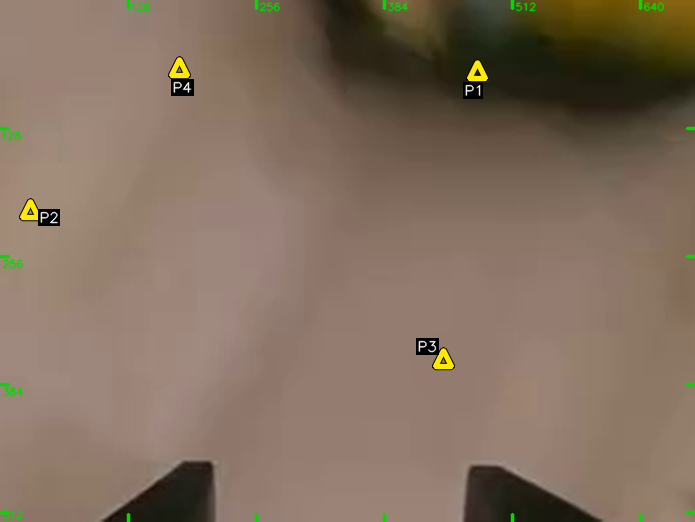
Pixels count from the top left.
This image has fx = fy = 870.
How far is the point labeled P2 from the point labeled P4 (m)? ~0.074 m
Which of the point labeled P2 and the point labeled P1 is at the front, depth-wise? the point labeled P2
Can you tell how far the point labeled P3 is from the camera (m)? ~0.302 m
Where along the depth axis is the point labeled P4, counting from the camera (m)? ~0.309 m
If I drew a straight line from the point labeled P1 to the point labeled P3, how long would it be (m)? ~0.114 m
